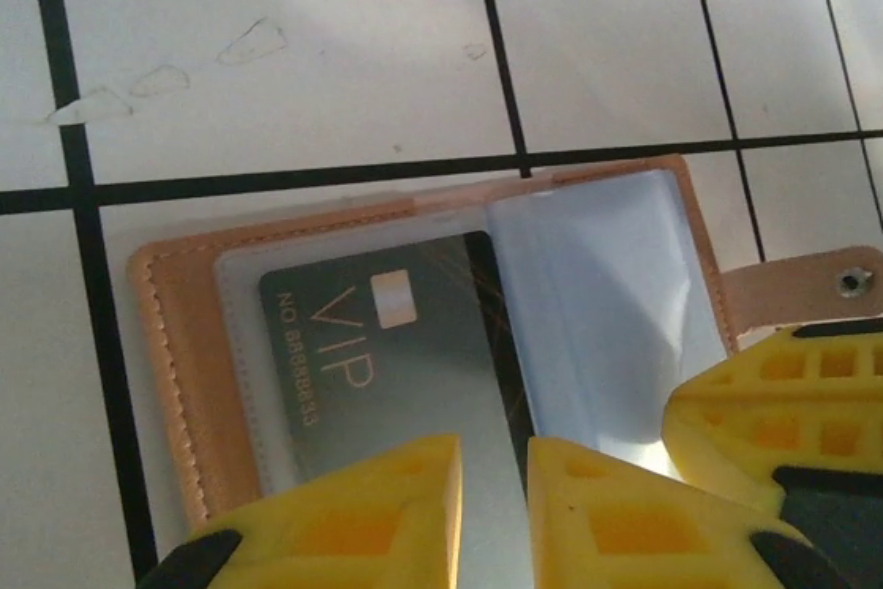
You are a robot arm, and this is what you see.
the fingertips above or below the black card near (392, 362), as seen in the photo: below
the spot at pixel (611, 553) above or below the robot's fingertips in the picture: below
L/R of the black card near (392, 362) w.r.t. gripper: left
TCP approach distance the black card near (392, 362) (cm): 3.4
